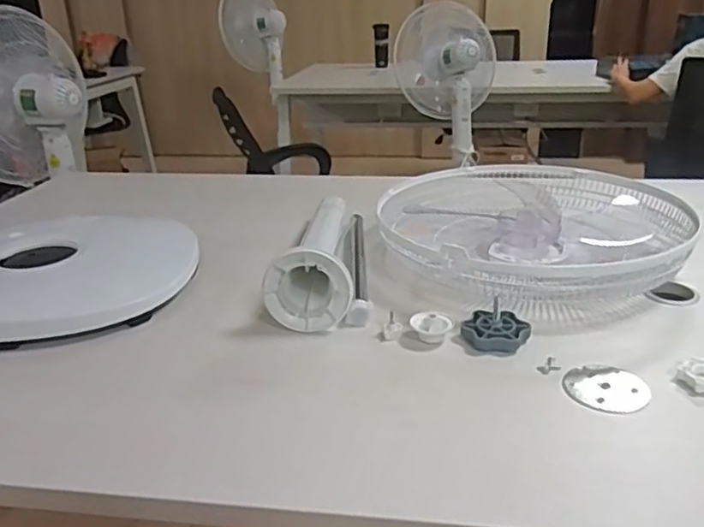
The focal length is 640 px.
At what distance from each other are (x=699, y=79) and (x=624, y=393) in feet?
6.517

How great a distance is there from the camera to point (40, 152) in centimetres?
169.0

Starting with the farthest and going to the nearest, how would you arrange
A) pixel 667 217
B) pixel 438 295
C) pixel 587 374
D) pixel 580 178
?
pixel 580 178
pixel 667 217
pixel 438 295
pixel 587 374

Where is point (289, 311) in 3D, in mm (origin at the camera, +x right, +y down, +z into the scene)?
(-75, 59, 780)

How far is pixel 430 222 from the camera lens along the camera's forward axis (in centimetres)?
103.6

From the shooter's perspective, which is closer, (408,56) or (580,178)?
(580,178)

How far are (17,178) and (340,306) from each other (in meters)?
1.310

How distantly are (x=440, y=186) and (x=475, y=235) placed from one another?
0.425 ft

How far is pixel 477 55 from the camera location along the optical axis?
7.900ft

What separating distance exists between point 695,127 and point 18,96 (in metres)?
2.174

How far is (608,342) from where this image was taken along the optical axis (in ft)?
2.453

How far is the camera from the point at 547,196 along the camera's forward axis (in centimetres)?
112.8

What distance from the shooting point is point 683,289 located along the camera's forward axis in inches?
33.55

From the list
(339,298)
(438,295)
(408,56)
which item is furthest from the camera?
(408,56)

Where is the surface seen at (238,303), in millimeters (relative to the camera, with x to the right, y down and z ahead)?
(-150, 53, 853)

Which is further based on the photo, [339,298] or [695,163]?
[695,163]

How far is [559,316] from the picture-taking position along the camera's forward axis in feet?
2.596

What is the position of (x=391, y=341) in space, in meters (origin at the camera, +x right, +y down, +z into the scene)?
(0.047, 0.092, 0.759)

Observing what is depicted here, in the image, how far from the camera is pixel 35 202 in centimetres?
128.6

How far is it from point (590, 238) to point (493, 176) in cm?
24.6

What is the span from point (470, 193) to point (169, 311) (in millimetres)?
550

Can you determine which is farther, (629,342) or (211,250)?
(211,250)

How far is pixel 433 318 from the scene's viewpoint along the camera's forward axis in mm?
756
